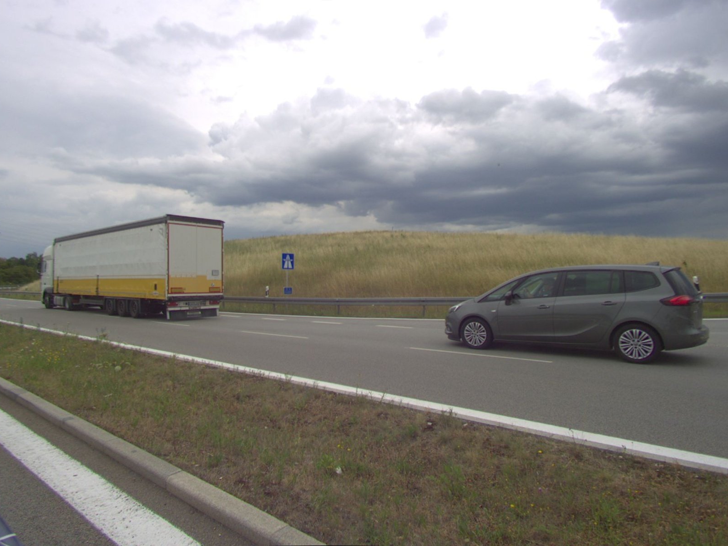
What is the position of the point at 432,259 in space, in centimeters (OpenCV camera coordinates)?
(469, -93, 3184)

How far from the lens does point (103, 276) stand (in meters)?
20.5

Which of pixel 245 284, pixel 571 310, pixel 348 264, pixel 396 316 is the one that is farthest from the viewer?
pixel 348 264

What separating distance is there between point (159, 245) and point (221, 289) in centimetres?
294

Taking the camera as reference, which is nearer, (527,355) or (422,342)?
(527,355)

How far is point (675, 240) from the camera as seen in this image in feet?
113

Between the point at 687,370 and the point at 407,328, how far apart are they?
310 inches

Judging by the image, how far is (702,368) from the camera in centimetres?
723

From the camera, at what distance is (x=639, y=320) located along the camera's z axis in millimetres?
7702

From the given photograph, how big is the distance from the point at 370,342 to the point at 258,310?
1251cm

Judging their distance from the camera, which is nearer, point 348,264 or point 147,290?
point 147,290

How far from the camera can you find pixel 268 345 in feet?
33.5

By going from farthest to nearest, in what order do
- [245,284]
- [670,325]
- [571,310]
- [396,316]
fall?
[245,284]
[396,316]
[571,310]
[670,325]

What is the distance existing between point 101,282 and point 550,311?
2006 cm

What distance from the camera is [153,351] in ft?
30.0

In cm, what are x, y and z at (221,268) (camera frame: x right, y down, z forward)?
(-568, -18, 1767)

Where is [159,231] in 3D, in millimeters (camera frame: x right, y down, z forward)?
(-8014, -1575, 17165)

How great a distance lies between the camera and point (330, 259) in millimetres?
37435

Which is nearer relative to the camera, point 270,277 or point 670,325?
point 670,325

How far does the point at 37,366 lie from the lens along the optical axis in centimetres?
739

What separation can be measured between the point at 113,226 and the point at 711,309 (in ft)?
69.3

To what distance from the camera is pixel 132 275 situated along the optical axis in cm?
1859

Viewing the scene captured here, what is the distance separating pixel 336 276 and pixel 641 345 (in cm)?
2231
